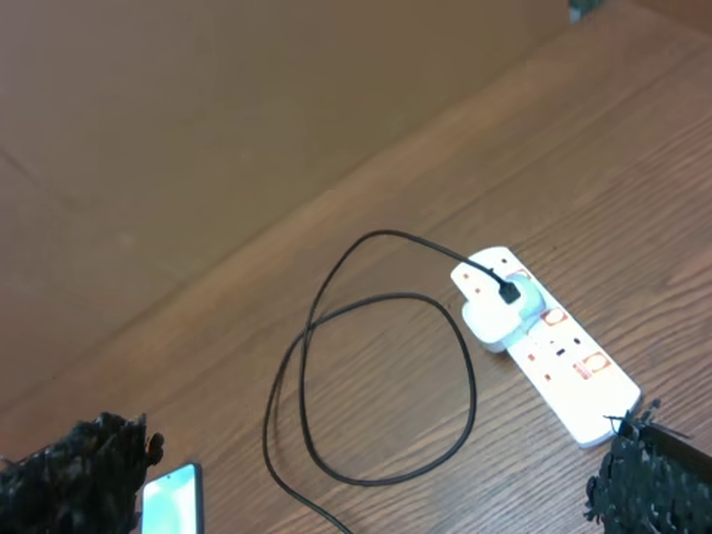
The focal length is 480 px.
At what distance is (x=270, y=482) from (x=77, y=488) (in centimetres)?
46.2

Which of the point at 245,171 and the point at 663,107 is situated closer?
the point at 663,107

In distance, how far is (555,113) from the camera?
1.908 ft

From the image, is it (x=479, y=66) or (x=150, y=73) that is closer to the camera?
(x=150, y=73)

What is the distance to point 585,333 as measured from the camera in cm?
41.3

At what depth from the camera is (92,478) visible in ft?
0.262

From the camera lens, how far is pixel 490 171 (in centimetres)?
58.2

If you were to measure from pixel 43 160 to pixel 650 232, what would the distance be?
642mm

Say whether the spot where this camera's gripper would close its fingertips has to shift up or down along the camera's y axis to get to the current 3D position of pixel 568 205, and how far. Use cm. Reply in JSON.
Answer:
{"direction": "up", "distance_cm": 10.1}

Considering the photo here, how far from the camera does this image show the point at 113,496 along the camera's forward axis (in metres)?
0.086

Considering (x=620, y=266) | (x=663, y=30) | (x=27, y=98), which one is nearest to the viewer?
(x=620, y=266)

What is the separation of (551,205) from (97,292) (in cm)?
60.7

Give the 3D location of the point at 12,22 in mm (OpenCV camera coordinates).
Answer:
(-312, -222, 450)

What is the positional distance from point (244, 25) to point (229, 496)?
0.497 metres

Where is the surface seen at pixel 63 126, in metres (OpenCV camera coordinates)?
(-0.312, -0.150, 0.526)

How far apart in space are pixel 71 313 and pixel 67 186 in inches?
8.38

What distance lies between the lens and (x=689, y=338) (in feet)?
1.281

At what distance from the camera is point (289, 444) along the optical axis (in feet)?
1.675

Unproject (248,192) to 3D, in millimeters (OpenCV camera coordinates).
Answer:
(-144, -101, 659)

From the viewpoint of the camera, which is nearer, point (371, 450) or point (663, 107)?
point (371, 450)

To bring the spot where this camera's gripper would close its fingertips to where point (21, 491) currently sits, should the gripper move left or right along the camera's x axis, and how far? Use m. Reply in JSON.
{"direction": "left", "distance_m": 0.049}

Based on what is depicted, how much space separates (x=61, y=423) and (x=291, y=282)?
1.266 feet

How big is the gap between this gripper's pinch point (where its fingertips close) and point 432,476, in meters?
0.374

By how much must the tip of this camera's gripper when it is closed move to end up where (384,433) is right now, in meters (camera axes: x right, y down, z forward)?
(0.024, 0.129, 0.375)

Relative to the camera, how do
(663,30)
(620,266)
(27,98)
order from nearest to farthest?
(620,266), (27,98), (663,30)

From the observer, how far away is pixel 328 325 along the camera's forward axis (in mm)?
568

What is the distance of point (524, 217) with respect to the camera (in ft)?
1.724
